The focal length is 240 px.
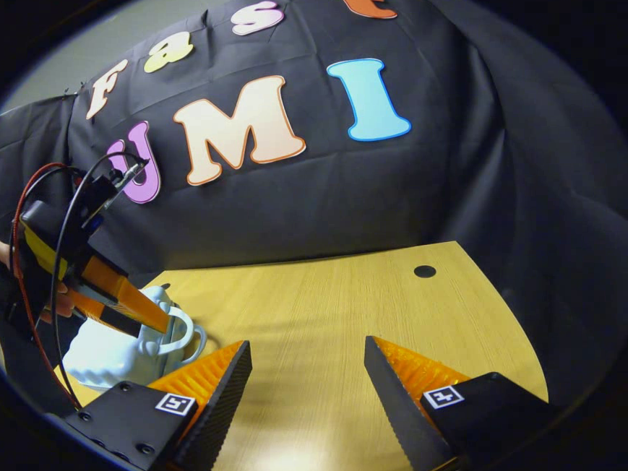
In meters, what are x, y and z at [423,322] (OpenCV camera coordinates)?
(0.202, 0.178, 0.367)

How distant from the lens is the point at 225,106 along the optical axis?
21.73 inches

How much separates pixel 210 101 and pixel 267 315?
0.706 metres

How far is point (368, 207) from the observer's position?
0.620 m

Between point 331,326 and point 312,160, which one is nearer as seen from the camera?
point 331,326

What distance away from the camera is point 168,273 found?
82.6 centimetres

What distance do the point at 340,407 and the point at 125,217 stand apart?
1.036 metres

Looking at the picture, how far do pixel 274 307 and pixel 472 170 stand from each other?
700mm

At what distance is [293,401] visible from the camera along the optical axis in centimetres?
26.5

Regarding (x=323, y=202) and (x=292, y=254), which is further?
(x=292, y=254)

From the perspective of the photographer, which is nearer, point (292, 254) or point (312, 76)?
point (312, 76)

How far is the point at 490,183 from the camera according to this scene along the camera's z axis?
0.546m

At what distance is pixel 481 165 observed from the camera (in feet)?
1.761

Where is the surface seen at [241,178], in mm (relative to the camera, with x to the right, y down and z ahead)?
(-206, -185, 624)

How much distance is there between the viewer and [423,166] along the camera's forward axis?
0.557 meters

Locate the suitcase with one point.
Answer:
[113,350]

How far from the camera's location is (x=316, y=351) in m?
0.365

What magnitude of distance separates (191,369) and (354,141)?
61.0cm
